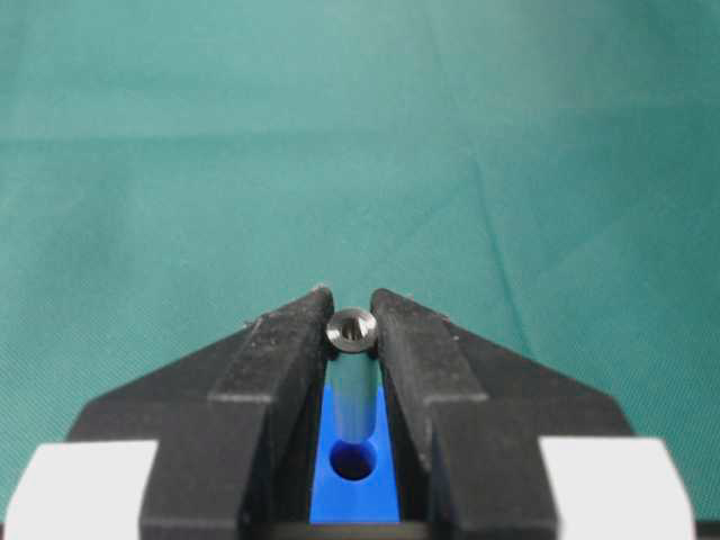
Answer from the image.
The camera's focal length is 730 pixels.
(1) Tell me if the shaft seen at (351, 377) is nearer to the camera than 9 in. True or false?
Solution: True
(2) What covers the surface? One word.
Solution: cloth
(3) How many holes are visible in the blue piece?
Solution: one
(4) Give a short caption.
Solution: Gripper holding a shiny cylinder above a blue block
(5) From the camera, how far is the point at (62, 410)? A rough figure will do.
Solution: 10 in
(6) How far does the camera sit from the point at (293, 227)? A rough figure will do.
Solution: 12 in
